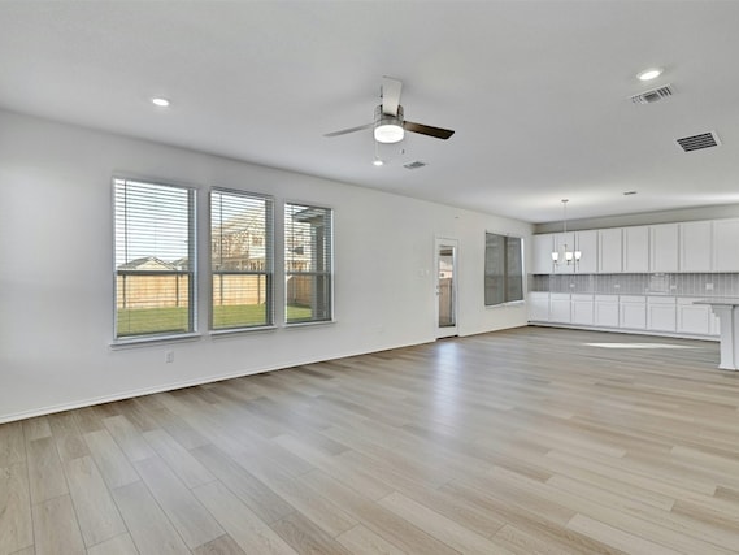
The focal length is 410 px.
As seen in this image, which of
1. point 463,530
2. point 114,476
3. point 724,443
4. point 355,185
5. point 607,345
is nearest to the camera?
point 463,530

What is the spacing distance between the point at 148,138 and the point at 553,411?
4.92 m

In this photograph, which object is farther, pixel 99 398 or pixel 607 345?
pixel 607 345

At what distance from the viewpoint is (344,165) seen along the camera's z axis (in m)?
5.36

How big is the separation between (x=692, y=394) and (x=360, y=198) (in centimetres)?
489

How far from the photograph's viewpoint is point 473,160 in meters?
5.17

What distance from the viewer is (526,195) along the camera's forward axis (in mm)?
7237

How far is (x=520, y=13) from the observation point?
2312 mm

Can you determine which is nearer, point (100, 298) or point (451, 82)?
point (451, 82)

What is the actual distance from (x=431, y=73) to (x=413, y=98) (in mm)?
418

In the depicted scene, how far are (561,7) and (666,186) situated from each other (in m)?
5.59

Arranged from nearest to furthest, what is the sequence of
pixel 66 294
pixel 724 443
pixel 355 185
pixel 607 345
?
pixel 724 443 < pixel 66 294 < pixel 355 185 < pixel 607 345

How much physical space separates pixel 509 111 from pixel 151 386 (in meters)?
4.55

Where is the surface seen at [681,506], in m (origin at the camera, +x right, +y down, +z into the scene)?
(1.70, 1.25, 2.25)

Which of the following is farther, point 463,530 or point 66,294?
point 66,294

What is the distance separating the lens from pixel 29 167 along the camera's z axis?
364 centimetres

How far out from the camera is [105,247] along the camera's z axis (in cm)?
404

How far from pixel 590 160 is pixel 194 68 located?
15.1 ft

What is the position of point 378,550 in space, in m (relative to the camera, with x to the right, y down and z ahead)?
(0.04, 1.25, 1.86)

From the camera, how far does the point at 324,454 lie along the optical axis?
9.43ft

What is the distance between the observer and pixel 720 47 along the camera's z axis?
2656 mm

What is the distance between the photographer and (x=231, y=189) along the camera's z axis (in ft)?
16.4

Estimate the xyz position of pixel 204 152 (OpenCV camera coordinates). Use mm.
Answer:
(-1946, -1469, 4741)
